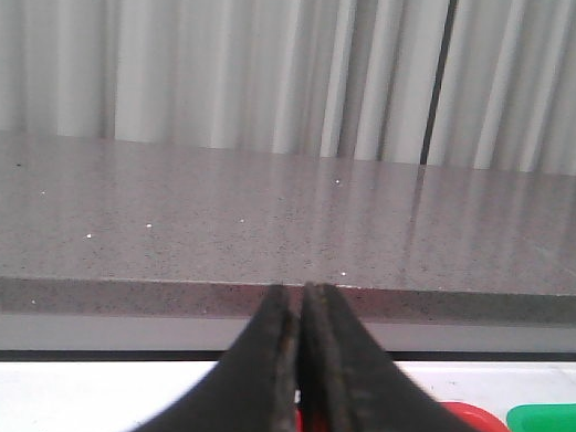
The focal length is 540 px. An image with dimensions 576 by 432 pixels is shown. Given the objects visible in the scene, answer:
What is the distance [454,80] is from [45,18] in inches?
33.34

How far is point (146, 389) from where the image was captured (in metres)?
0.553

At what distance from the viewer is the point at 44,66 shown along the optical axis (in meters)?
1.086

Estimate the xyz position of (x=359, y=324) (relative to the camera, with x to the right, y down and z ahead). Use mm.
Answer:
(13, 20, 102)

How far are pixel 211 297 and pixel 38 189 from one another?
0.377m

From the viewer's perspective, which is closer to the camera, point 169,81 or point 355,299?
point 355,299

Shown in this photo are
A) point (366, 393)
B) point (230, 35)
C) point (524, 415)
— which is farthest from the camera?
point (230, 35)

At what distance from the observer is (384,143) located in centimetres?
123.4

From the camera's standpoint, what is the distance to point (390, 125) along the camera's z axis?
47.83 inches

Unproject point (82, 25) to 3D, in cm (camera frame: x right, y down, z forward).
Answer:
(-39.8, -36.8, 106.0)

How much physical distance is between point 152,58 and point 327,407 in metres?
1.087

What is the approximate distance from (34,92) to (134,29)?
244mm

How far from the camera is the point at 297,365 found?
0.112 m

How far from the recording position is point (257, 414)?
0.231 feet

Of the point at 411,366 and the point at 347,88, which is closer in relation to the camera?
the point at 411,366

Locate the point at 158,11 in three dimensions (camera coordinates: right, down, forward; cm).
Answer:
(-25.0, -39.6, 105.3)

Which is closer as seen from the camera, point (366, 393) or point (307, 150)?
point (366, 393)

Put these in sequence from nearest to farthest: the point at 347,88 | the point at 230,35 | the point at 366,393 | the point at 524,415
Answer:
the point at 366,393 < the point at 524,415 < the point at 230,35 < the point at 347,88

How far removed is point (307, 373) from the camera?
4.05 inches

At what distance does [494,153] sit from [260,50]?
1.960ft

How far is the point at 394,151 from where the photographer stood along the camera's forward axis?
48.23 inches

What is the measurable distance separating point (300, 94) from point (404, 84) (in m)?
0.230

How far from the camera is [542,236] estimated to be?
82.4cm
